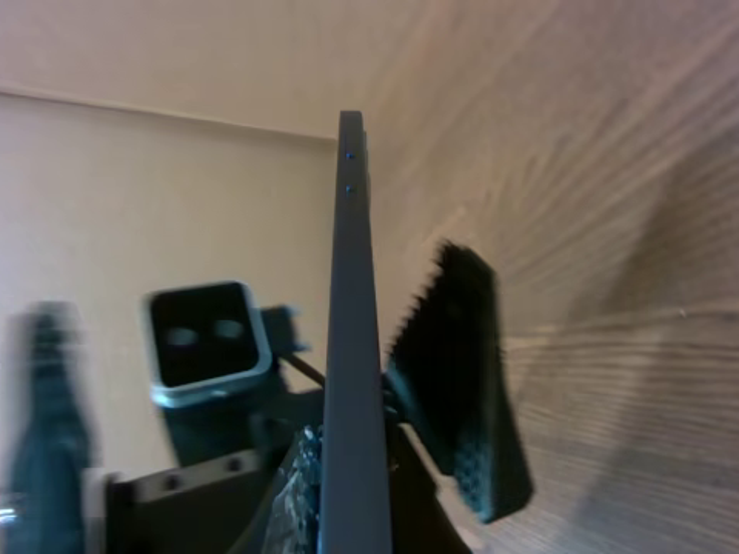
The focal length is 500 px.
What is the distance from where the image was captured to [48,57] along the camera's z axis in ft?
2.223

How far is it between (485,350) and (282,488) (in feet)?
0.219

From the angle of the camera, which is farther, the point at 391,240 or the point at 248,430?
the point at 391,240

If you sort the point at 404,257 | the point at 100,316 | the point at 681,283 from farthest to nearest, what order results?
the point at 100,316 → the point at 404,257 → the point at 681,283

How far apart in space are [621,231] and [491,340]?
0.624ft

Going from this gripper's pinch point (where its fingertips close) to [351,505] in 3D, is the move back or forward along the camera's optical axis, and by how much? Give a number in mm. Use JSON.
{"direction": "back", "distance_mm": 30}

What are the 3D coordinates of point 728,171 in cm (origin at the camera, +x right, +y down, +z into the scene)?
(15.7, -4.6, 21.6)

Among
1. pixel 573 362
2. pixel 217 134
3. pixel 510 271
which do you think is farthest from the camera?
pixel 217 134

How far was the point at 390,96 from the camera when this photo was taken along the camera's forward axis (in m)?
0.616

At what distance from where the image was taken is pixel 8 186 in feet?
2.763

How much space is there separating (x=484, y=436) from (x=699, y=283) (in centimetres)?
16.2

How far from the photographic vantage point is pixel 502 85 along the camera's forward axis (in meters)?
0.383

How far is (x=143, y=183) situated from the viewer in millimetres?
886

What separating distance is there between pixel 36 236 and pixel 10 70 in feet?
0.868

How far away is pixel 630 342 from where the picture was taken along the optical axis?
0.265m

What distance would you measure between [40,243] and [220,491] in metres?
0.851

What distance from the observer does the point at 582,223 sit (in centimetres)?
30.0

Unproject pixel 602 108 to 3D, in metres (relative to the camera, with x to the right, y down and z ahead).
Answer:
(0.134, -0.097, 0.287)

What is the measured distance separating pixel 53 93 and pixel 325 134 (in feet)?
1.393

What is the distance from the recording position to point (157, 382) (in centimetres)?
18.1

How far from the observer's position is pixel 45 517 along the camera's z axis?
0.119m

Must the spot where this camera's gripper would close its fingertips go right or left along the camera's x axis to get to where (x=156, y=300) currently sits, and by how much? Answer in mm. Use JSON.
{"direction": "left", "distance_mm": 84}

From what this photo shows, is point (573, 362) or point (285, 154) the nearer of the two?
point (573, 362)

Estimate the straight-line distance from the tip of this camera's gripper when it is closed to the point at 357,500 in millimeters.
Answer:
30

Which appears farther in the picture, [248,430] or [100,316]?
[100,316]

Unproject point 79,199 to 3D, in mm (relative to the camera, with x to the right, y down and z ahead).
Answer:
(-504, -135, 860)

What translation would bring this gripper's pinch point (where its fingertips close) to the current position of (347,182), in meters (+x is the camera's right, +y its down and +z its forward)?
(-0.005, -0.059, 0.034)
